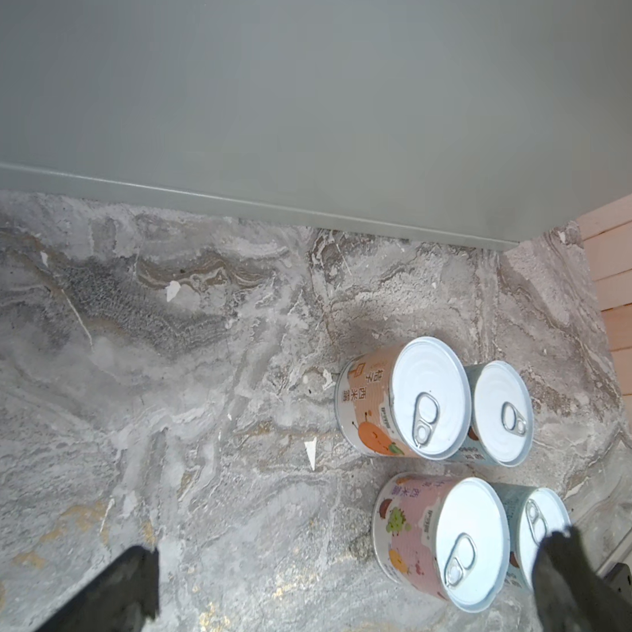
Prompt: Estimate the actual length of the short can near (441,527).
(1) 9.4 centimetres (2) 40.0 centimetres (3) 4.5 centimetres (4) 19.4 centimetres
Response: (1)

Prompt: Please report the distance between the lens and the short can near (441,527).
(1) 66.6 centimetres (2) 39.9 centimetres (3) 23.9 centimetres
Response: (3)

